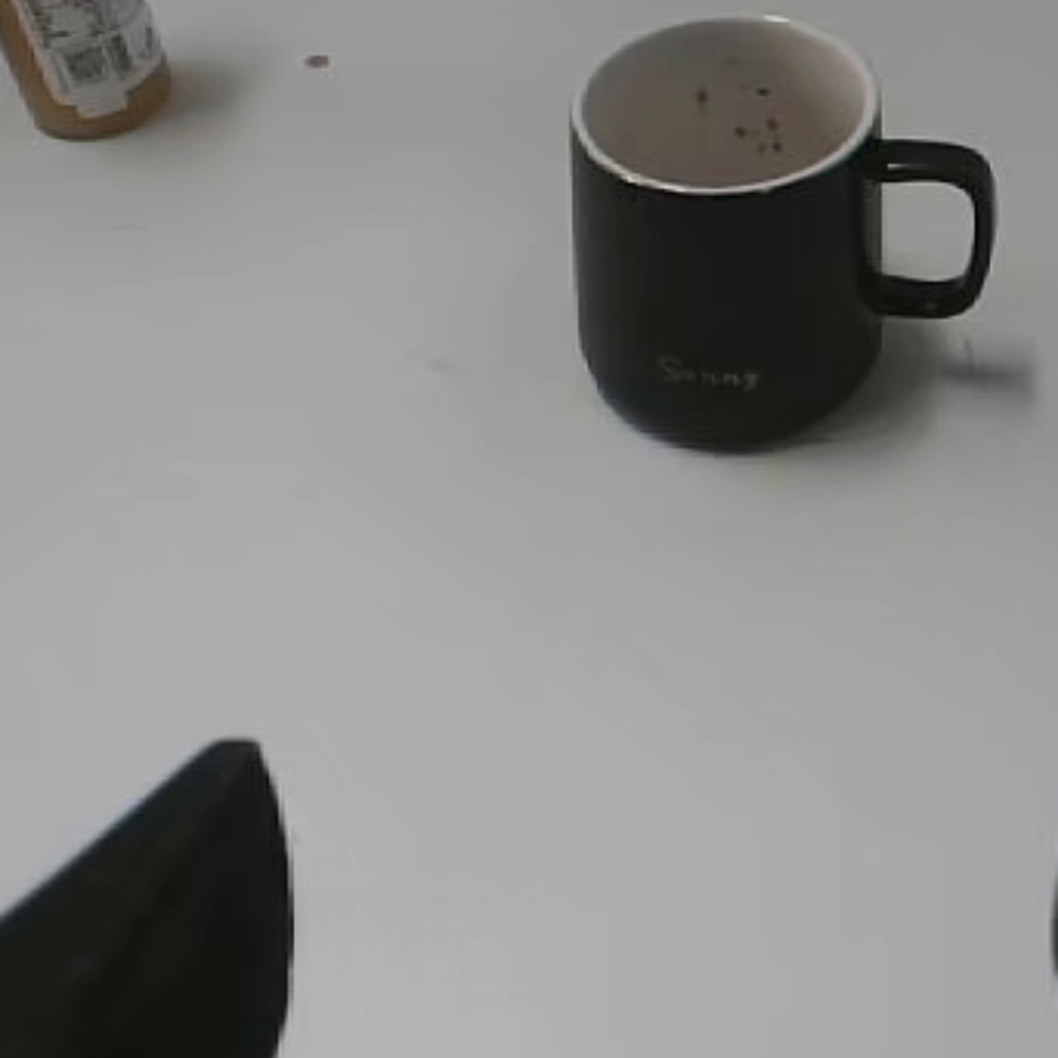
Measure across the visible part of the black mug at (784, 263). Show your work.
Real size: about 11.4 cm
Edge pixels: (784, 20), (784, 437)
Apparent size = 437 - 20 = 417 px
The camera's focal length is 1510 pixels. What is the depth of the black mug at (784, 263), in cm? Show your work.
Distance from the camera = focal length * real size / apparent size = 1510 * 11.4 / 417 = 41.3 cm
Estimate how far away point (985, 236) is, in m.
0.404
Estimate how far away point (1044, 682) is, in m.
0.375
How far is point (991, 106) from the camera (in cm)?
52.9
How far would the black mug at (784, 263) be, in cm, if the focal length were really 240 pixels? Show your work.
Distance from the camera = focal length * real size / apparent size = 240 * 11.4 / 417 = 6.6 cm
